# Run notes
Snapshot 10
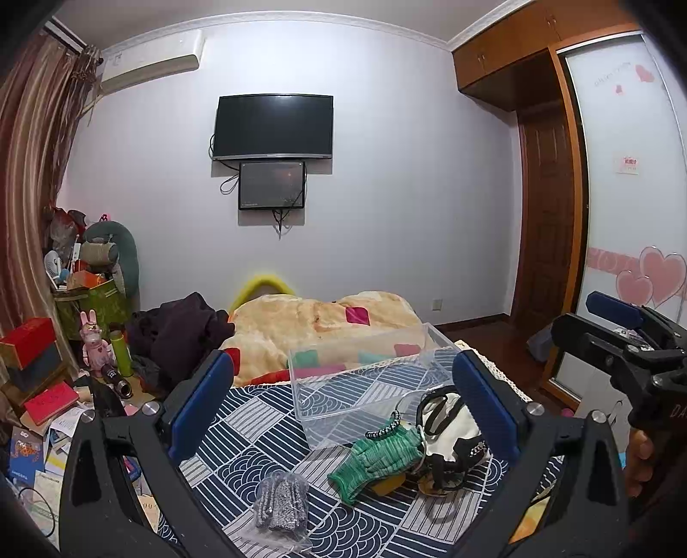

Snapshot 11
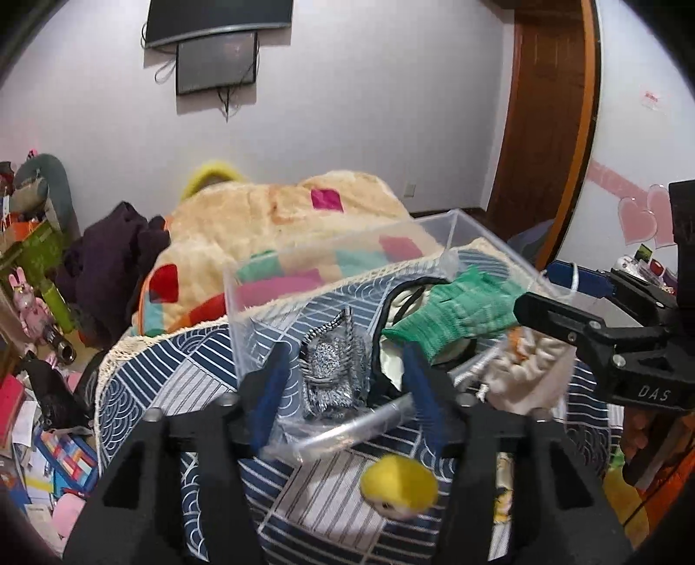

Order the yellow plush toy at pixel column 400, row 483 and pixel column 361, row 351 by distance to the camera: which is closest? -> The yellow plush toy at pixel column 400, row 483 is the nearer one.
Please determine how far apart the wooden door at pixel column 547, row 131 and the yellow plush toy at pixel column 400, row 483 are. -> Estimated: 86.6 inches.
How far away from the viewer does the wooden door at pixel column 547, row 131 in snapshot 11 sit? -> It's roughly 50.9 inches from the lens.
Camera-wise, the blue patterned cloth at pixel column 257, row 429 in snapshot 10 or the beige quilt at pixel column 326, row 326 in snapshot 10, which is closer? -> The blue patterned cloth is closer.
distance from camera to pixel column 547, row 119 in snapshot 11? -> That's 49.2 inches.
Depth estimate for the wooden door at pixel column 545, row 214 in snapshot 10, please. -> 65.4 inches.
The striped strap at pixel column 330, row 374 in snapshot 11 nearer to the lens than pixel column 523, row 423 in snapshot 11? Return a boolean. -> False
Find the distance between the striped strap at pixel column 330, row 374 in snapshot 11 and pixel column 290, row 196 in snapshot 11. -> Best guess: 22.7 inches.
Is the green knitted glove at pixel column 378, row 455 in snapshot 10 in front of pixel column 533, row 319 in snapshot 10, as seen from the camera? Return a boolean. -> True
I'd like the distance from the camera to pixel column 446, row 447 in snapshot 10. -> Depth: 8.4 inches.
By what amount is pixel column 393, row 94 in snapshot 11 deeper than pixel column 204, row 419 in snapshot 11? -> Roughly 48.2 inches.
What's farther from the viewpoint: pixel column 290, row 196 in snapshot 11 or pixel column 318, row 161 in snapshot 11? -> Pixel column 318, row 161 in snapshot 11.
